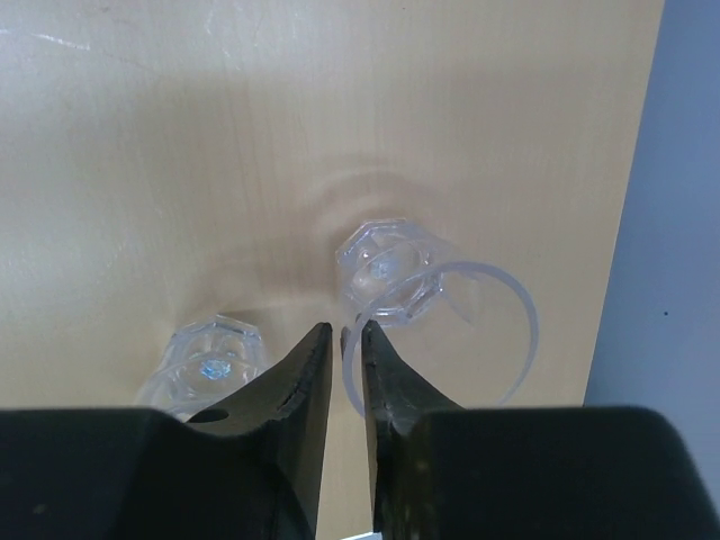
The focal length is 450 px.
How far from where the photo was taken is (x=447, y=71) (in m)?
0.177

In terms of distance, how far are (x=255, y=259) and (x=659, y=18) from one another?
0.673 ft

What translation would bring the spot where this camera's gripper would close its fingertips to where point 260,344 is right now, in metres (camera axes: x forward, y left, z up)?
(0.049, 0.040, -0.013)

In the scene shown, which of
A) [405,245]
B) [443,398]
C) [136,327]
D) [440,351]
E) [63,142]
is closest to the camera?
[443,398]

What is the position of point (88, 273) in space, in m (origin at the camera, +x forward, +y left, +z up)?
(0.168, 0.104, 0.000)

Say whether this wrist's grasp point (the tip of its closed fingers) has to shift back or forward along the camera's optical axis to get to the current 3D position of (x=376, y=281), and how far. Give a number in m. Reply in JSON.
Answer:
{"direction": "forward", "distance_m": 0.062}

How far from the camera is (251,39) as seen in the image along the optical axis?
0.154 meters

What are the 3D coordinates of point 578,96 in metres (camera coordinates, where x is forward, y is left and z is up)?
(0.198, -0.097, 0.079)

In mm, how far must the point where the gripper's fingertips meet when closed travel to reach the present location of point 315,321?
57

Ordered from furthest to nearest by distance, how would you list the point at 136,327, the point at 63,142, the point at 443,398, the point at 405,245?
the point at 405,245
the point at 136,327
the point at 63,142
the point at 443,398

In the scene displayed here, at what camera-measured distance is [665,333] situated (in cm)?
24.2

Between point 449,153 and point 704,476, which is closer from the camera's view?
point 449,153

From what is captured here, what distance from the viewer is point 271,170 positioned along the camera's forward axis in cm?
17.3

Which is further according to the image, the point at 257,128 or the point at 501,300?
the point at 501,300

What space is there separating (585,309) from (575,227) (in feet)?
0.173

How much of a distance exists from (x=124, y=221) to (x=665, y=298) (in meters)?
0.265

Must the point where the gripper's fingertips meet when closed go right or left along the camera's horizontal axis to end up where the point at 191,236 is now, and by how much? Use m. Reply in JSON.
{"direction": "left", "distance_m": 0.062}

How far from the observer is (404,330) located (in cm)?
22.7

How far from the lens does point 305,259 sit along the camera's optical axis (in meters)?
0.191

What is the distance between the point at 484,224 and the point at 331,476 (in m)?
0.157

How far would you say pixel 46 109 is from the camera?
14.5cm

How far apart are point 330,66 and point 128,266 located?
10.8 centimetres

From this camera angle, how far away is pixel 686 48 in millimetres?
197

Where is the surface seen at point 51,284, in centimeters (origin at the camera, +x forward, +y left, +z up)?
(16.6, 11.7, -0.4)

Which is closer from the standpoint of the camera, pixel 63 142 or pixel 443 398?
pixel 443 398

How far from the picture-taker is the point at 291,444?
6.8 cm

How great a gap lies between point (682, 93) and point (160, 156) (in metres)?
0.230
